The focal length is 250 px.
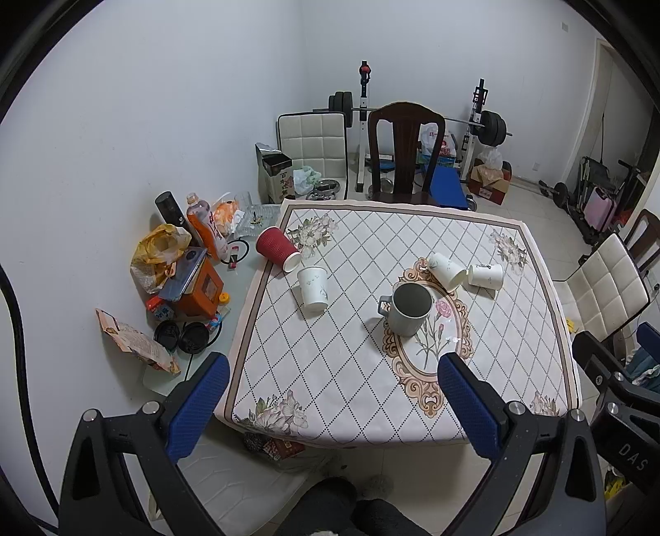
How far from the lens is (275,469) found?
0.572 metres

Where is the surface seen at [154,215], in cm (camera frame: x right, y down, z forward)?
(-48.2, -17.2, 54.7)

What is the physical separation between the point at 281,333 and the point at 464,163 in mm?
2290

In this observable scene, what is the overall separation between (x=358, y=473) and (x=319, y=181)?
59.79 inches

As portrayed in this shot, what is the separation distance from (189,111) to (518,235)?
1.176m

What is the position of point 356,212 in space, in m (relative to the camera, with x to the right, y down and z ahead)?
(0.078, -0.213, 0.790)

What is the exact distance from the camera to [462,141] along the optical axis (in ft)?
6.507

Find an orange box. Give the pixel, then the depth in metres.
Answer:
(202, 292), 0.543 metres

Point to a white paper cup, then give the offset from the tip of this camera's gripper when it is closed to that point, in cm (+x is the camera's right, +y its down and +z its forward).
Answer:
(313, 287), offset (-4.2, -1.6, 43.0)

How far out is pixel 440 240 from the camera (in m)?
0.699

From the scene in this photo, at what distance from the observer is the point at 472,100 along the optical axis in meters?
1.643

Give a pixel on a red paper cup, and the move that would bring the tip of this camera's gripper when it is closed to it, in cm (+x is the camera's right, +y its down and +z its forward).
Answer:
(277,248), offset (-13.8, -11.2, 49.5)

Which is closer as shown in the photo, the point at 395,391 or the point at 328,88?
the point at 395,391

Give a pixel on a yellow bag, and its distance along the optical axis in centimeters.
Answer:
(159, 256), 50.9 centimeters

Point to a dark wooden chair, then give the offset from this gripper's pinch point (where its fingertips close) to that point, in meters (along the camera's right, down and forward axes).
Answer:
(406, 152), offset (0.401, -0.715, 1.068)

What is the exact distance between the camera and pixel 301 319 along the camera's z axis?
57.7cm

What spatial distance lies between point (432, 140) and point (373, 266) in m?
1.780

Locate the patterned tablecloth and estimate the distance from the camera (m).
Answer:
(371, 256), 0.678 m

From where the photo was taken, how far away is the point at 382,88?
173.4 centimetres

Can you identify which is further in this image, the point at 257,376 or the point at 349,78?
the point at 349,78

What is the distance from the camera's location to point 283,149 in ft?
4.480

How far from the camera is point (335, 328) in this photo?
56.0 cm

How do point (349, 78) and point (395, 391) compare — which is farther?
point (349, 78)
